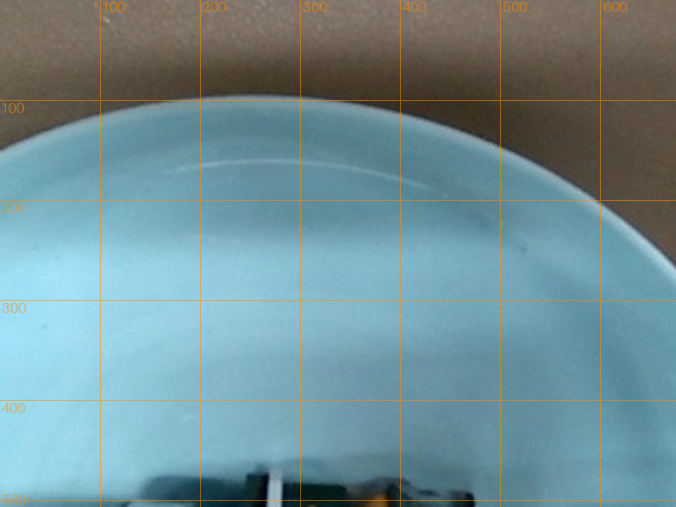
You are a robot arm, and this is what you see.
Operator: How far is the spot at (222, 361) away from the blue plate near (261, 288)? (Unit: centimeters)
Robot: 1.6
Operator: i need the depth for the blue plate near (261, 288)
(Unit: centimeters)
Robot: 14.3
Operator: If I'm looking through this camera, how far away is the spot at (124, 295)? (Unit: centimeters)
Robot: 14.3
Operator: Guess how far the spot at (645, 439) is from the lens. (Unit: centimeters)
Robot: 14.7
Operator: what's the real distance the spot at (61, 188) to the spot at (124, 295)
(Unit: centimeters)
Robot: 2.3
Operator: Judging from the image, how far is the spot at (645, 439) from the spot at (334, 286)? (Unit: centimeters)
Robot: 6.5
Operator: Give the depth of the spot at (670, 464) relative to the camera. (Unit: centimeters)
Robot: 14.7
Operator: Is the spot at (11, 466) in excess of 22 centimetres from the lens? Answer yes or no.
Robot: No
